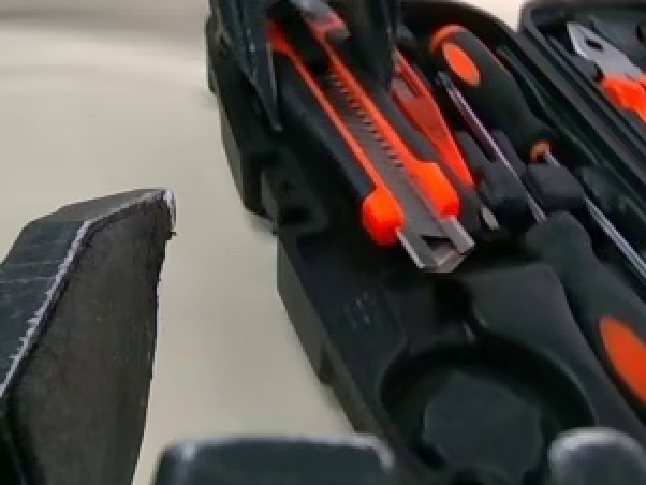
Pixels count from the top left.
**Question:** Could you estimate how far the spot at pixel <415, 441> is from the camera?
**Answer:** 8.7 inches

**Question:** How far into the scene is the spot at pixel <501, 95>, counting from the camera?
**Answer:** 13.2 inches

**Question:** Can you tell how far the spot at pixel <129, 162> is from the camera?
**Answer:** 11.8 inches

